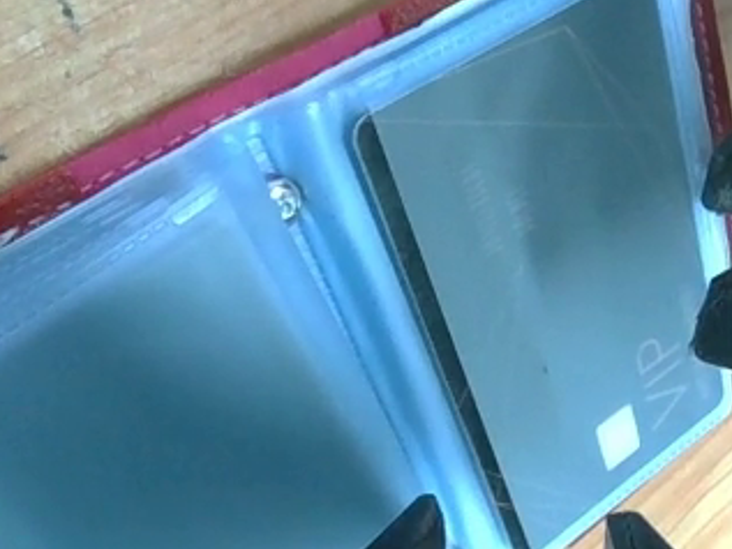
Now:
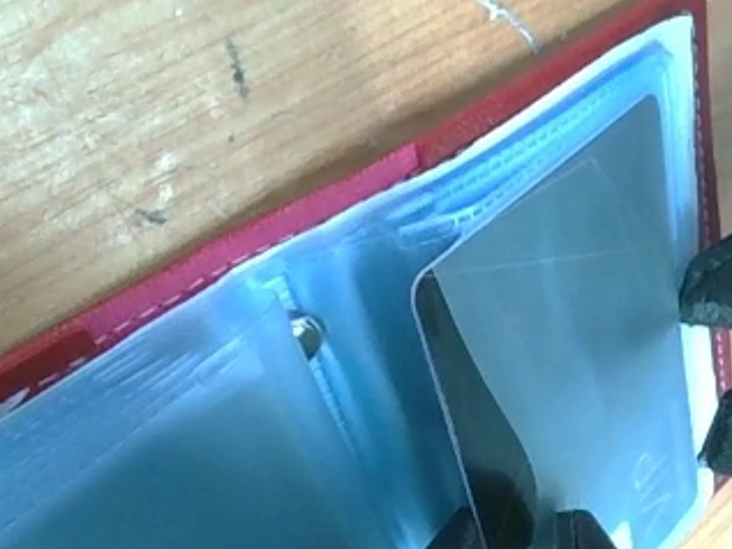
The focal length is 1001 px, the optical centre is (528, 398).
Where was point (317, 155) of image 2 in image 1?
[167, 89]
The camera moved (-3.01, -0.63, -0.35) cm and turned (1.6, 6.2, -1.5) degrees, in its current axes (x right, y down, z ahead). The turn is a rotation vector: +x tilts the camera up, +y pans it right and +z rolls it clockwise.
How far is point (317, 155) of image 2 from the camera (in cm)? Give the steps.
Match in image 1: (167, 89)
Lens distortion: small
Without the rotation = (167, 89) rotated by (-1.6, -6.2, 1.5) degrees = (51, 95)
Parallax in x = 51 - 317 = -266 px
Pixels from centre = 51 - 528 = -477 px
Depth = (focal length · move right - pixels from centre · move ahead) / parallax = (1001 · (-3.01) - (-477) · (-0.35)) / (-266) = (-3013.01 - 166.95) / (-266) = -3179.96 / (-266) = 12.0 cm
